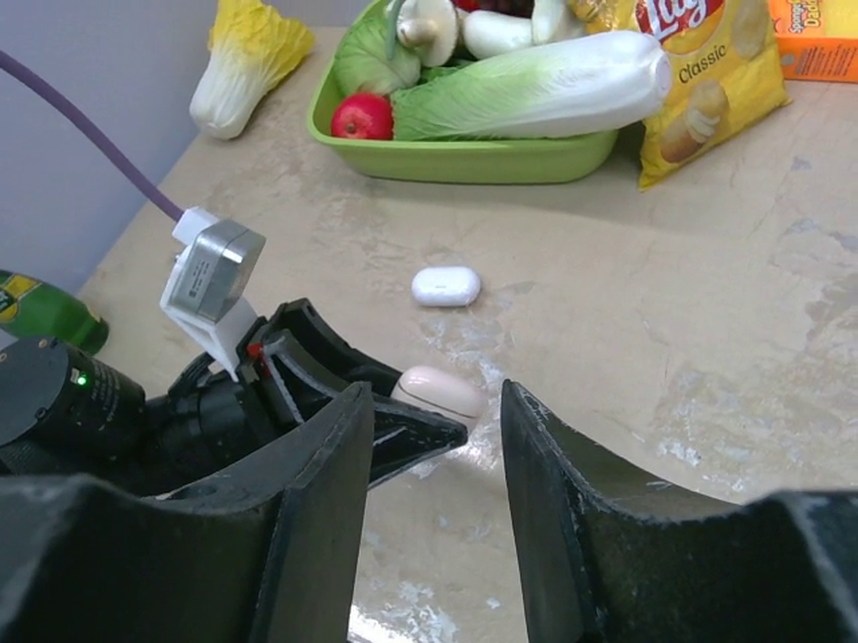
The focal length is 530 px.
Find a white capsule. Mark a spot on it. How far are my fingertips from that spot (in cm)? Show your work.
Where the fingertips would meet: at (434, 393), depth ≈ 14.9 cm
White capsule: at (448, 287), depth ≈ 49.4 cm
Forward = object depth − fingertip depth = 49.4 − 14.9 = 34.5 cm
Right of the fingertips ≈ 1.0 cm
Down from the fingertips ≈ -5.7 cm
Distance = √(forward² + right² + down²) = √(34.5² + 1.0² + (-5.7)²) = 35.0 cm
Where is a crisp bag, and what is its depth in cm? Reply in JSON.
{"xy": [719, 43], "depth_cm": 45.7}
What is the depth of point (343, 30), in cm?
79.4
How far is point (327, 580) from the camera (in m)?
0.092
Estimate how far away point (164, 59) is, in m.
0.734
